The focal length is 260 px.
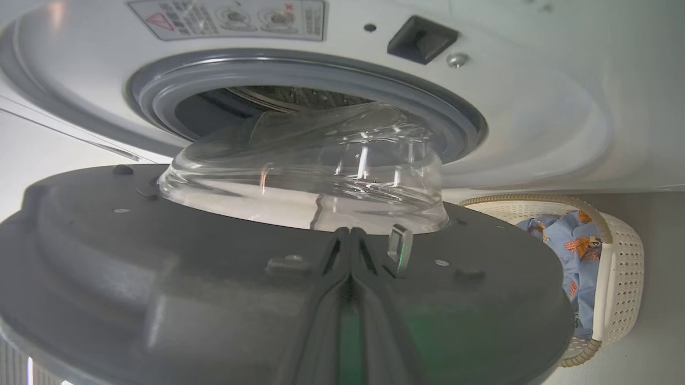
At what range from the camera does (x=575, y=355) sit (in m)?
0.327

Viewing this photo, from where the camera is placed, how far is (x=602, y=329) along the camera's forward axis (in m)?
0.322

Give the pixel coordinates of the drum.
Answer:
(278, 97)

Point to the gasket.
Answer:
(155, 91)

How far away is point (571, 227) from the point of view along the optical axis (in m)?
0.418

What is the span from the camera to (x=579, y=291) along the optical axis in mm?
377

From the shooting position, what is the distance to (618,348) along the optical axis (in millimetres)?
380

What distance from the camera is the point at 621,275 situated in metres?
0.311

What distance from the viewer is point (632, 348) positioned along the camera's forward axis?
14.32 inches
